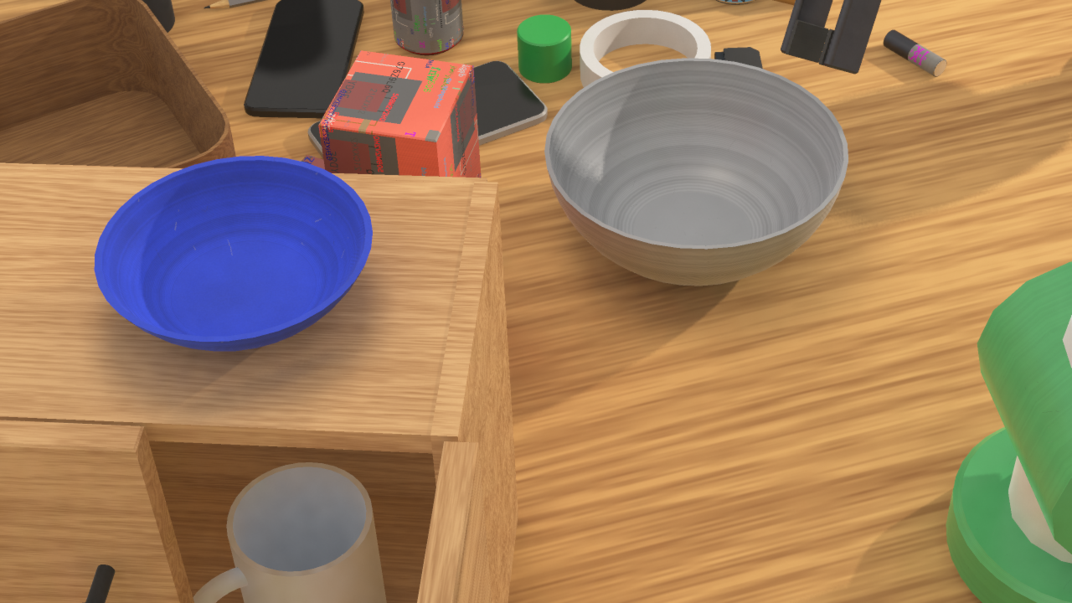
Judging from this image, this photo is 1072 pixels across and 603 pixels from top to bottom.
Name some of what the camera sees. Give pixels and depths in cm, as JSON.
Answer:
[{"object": "cylinder", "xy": [544, 48], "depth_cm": 123.8}, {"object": "phone", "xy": [304, 58], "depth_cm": 127.9}]

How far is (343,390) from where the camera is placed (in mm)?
707

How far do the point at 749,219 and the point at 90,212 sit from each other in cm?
49.0

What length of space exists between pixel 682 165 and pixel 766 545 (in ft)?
1.046

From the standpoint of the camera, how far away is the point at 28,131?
123.4 centimetres

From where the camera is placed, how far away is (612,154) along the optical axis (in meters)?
1.156

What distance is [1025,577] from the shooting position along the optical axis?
0.884 m

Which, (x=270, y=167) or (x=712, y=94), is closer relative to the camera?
(x=270, y=167)

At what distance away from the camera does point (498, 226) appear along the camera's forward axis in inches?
31.89

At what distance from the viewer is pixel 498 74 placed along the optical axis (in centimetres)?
125.7

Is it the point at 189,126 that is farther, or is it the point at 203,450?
the point at 189,126

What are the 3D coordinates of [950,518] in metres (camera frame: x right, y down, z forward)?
(0.226, 0.119, 0.934)

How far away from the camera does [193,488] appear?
97.6cm

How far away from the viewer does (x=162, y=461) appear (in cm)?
96.3

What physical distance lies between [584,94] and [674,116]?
0.238 ft

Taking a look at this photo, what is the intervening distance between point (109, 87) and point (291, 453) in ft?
1.417

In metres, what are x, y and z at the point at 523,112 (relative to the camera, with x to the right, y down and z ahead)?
(-0.009, -0.135, 1.223)

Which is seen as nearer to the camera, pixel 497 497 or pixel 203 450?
pixel 497 497
